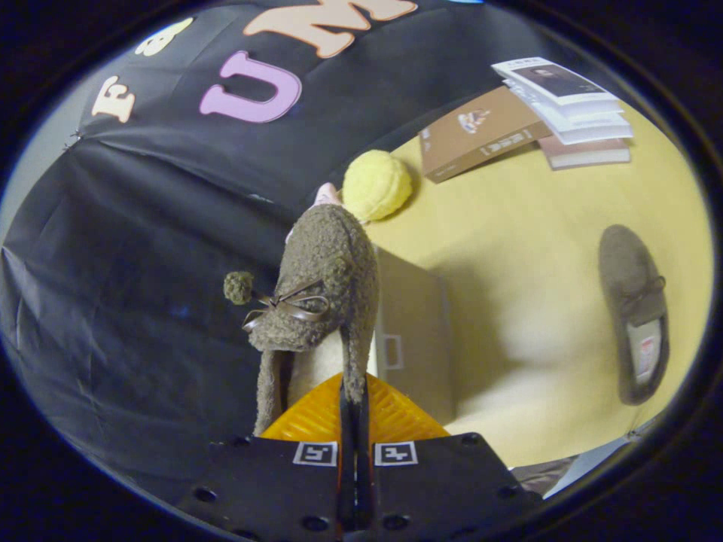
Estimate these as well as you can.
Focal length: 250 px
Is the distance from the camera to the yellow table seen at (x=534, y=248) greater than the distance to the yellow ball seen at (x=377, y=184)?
No
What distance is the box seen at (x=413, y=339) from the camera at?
Estimated at 27 cm.
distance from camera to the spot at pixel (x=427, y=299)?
33 cm or so.
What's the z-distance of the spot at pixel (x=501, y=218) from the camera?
34 cm from the camera.
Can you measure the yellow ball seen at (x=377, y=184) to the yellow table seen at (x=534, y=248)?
Straight line: 32 cm.
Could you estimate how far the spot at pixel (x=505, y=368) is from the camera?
It's about 27 cm away.
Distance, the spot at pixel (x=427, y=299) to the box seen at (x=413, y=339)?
About 8 cm.
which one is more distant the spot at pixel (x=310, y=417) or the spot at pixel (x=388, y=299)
Farther: the spot at pixel (x=388, y=299)
